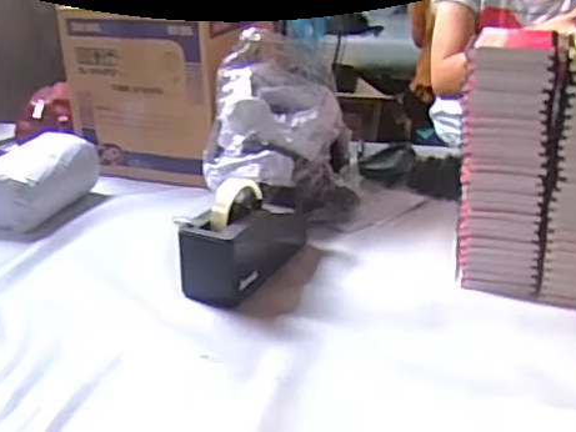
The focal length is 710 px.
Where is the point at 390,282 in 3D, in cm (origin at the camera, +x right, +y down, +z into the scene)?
(12.4, 8.1, 86.4)

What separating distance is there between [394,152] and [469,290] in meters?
0.392

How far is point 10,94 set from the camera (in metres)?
1.704

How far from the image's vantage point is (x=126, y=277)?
2.826 ft

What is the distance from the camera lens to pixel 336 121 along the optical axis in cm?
106.2

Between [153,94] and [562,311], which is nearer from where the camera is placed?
[562,311]

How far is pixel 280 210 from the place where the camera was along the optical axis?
91.0 centimetres

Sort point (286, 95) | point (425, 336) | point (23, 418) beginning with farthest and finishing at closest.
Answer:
point (286, 95) → point (425, 336) → point (23, 418)

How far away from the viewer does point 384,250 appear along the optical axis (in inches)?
37.08

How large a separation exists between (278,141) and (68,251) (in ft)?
1.047

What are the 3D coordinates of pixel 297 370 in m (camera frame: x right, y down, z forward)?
(0.010, 0.153, 0.704)

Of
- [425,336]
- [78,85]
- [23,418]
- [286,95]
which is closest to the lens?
[23,418]

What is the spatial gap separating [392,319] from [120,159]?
1.968 feet

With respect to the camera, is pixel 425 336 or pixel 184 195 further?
pixel 184 195

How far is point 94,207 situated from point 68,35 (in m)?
0.292

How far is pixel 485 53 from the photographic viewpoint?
0.765 m

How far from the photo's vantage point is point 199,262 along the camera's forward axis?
0.816 meters

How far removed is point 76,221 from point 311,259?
349 mm

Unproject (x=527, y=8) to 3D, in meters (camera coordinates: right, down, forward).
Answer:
(0.437, -0.379, 1.315)

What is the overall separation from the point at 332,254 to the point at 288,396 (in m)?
0.303

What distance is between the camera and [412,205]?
3.522 feet

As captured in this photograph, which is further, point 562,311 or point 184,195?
point 184,195

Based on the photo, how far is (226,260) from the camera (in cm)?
80.8
